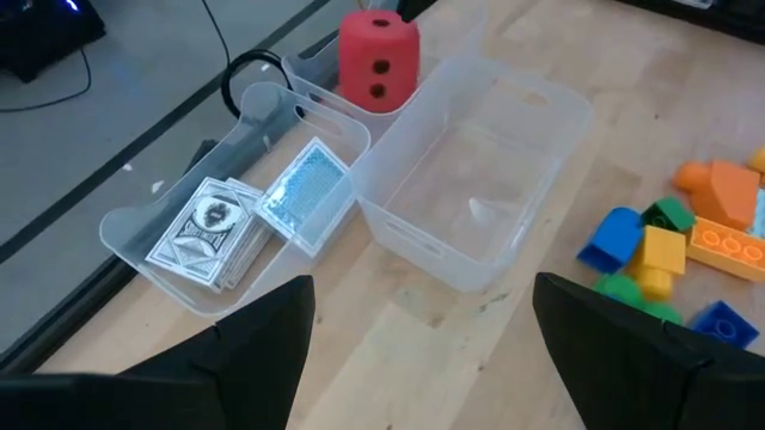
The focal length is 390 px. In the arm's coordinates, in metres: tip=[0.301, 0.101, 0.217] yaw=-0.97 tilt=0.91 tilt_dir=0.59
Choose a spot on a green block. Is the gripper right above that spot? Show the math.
Green block: at (667, 215)
Where the gripper would land: (398, 397)
Offset right in the picture ≈ 0.237 m
Offset up in the picture ≈ 0.138 m
Picture right, in the arm's axes = (cos(yaw), sin(yaw)) = (cos(-0.97), sin(-0.97)) = (0.565, -0.825)
Picture up, in the arm's axes = (-sin(yaw), cos(yaw)) = (0.825, 0.565)
Move = offset right × picture right + offset up × picture up = 0.237 × (0.565, -0.825) + 0.138 × (0.825, 0.565) = (0.248, -0.118) m
New position = tip + move = (0.301, 0.101) + (0.248, -0.118) = (0.549, -0.017) m
Distance to move = √(0.248² + (-0.118)²) = 0.275 m
Lined up (within 0.02 m)? 0.275 ≥ 0.02, so no
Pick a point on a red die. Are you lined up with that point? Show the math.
Red die: at (378, 47)
Where the gripper would land: (398, 397)
Offset right in the picture ≈ -0.016 m
Offset up in the picture ≈ 0.274 m
Picture right, in the arm's axes = (cos(yaw), sin(yaw)) = (cos(-0.97), sin(-0.97)) = (0.565, -0.825)
Picture up, in the arm's axes = (-sin(yaw), cos(yaw)) = (0.825, 0.565)
Move = offset right × picture right + offset up × picture up = -0.016 × (0.565, -0.825) + 0.274 × (0.825, 0.565) = (0.217, 0.168) m
New position = tip + move = (0.301, 0.101) + (0.217, 0.168) = (0.518, 0.269) m
Distance to move = √(0.217² + 0.168²) = 0.274 m
Lined up (within 0.02 m)? 0.274 ≥ 0.02, so no
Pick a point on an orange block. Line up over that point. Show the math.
Orange block: at (723, 249)
Where the gripper would land: (398, 397)
Offset right in the picture ≈ 0.278 m
Offset up in the picture ≈ 0.110 m
Picture right, in the arm's axes = (cos(yaw), sin(yaw)) = (cos(-0.97), sin(-0.97)) = (0.565, -0.825)
Picture up, in the arm's axes = (-sin(yaw), cos(yaw)) = (0.825, 0.565)
Move = offset right × picture right + offset up × picture up = 0.278 × (0.565, -0.825) + 0.110 × (0.825, 0.565) = (0.248, -0.167) m
New position = tip + move = (0.301, 0.101) + (0.248, -0.167) = (0.549, -0.066) m
Distance to move = √(0.248² + (-0.167)²) = 0.299 m
Lined up already (within 0.02 m)? 0.299 ≥ 0.02, so no
